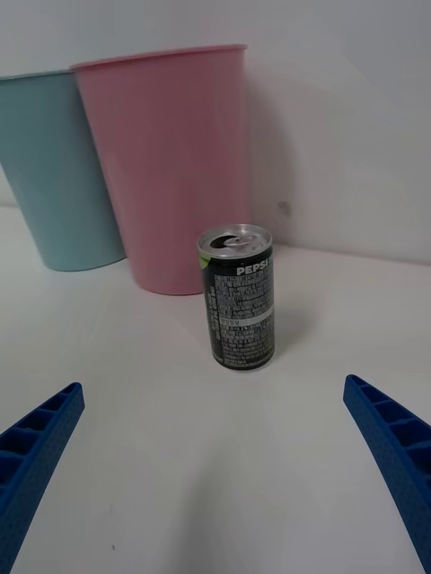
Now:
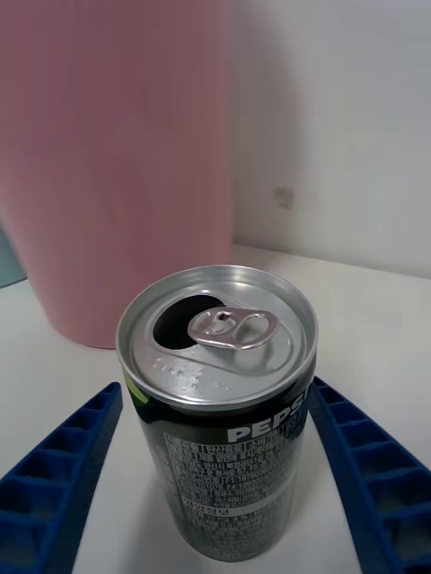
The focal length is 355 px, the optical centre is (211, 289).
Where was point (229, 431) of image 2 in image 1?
[237, 269]
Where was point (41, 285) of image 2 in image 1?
[138, 254]
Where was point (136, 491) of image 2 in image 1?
[194, 349]
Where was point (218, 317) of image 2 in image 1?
[235, 240]
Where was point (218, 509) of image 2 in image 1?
[234, 321]
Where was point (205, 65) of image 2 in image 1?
[233, 136]
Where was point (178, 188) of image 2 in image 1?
[218, 198]
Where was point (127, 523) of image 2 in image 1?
[190, 359]
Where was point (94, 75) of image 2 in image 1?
[182, 144]
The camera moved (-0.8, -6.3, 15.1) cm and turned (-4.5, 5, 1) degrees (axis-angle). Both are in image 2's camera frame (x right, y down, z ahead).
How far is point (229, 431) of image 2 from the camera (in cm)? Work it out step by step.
Match in image 1: (237, 269)
Lens distortion: small
Without the rotation = (237, 269) rotated by (4.5, -5, -1) degrees = (205, 241)
Parallax in y = 241 - 431 = -190 px
Pixels from centre = 241 - 289 = -48 px
Depth = (focal length · move down - pixels from centre · move ahead) / parallax = (355 · (-6.3) - (-48) · 15.1) / (-190) = (-2236.5 - (-724.8)) / (-190) = -1511.7 / (-190) = 8.0 cm
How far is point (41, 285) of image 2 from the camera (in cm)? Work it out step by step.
Match in image 1: (138, 254)
Lens distortion: small
Without the rotation = (138, 254) rotated by (4.5, -5, -1) degrees = (103, 226)
Parallax in x = 103 - 41 = 62 px
Pixels from centre = 103 - 211 = -108 px
Depth = (focal length · move right - pixels from centre · move ahead) / parallax = (355 · (-0.8) - (-108) · 15.1) / 62 = (-284 - (-1630.8)) / 62 = 1346.8 / 62 = 21.7 cm
